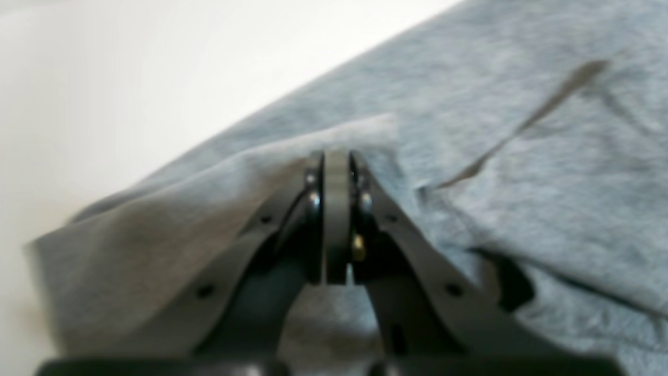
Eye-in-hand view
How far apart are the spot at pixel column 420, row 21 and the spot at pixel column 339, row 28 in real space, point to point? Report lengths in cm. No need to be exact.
4 cm.
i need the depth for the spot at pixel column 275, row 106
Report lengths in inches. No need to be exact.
6 in.
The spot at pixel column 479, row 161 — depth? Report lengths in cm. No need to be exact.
15 cm.
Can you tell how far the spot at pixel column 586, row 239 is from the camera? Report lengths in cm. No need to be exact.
13 cm.
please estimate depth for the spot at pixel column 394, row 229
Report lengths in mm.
82 mm.
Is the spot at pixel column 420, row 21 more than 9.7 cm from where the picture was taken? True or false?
True.
